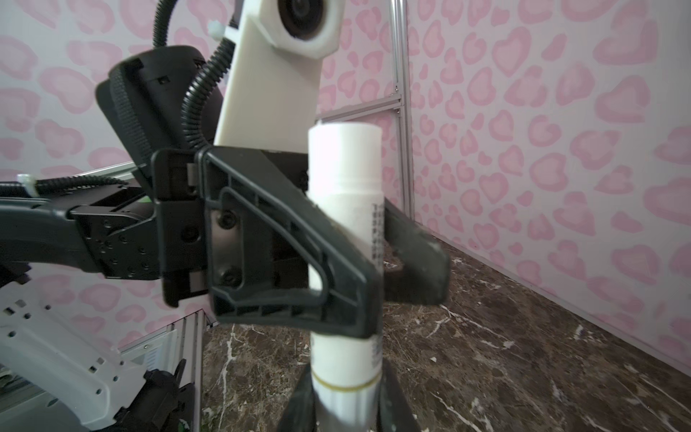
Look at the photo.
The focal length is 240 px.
Looking at the spot at pixel x=184, y=208 and the spot at pixel x=603, y=405, the one further back is the spot at pixel x=603, y=405.
The camera is separated from the spot at pixel x=437, y=352 by 46.5 centimetres.
In this image, the depth of the spot at pixel x=400, y=395 is roughly 7.5 centimetres.
The spot at pixel x=99, y=356 and the spot at pixel x=603, y=405 are 70.4 centimetres apart.
The camera's distance to the spot at pixel x=99, y=356 comes out to 31.1 centimetres.
The camera's distance to the spot at pixel x=315, y=77 is greater than its distance to the spot at pixel x=363, y=233 by 5.2 centimetres.
